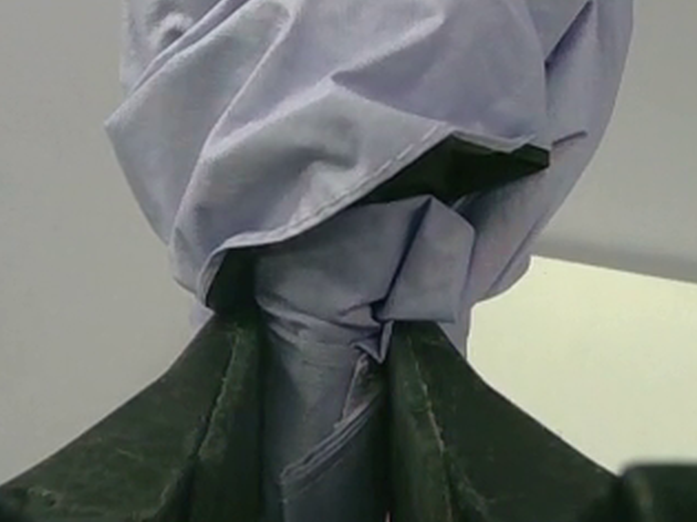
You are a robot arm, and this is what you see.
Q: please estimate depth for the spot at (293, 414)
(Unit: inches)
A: roughly 4.9 in
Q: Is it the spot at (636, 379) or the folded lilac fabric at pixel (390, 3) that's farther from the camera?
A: the spot at (636, 379)
